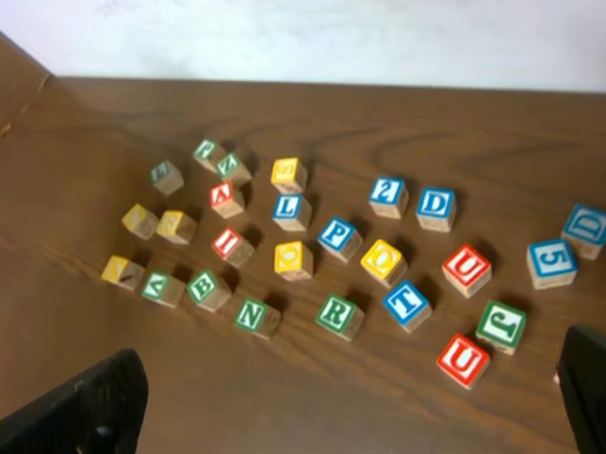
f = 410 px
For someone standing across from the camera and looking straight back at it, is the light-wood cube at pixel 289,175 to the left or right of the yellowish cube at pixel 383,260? right
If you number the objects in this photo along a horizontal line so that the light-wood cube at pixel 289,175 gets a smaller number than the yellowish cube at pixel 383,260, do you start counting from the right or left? left
